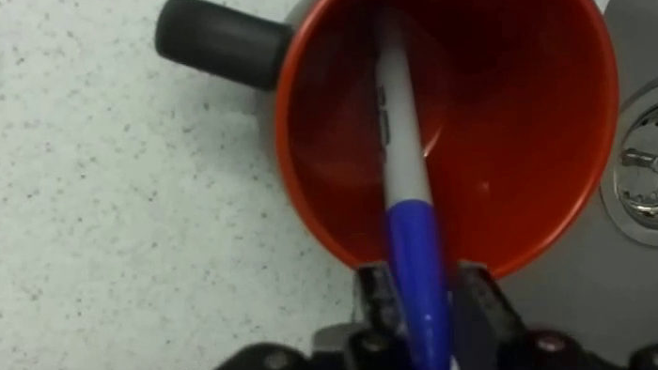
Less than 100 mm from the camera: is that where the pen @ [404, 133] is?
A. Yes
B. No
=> B
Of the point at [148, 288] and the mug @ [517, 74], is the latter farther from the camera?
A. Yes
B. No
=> B
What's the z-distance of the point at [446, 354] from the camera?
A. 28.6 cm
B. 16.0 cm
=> B
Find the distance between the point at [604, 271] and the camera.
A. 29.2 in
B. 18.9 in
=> B
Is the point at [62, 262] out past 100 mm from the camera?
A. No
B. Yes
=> B
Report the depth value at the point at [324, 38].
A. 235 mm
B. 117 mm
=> A
